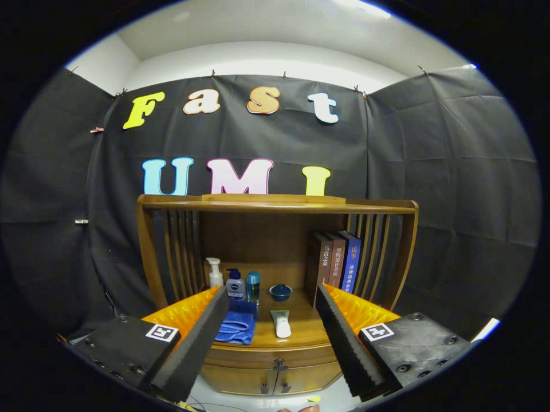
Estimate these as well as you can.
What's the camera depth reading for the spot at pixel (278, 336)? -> 363 mm
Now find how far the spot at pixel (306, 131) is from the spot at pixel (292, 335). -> 1047 mm
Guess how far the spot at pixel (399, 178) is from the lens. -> 858 mm
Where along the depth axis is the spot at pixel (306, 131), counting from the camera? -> 961 mm
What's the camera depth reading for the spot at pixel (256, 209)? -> 298 mm
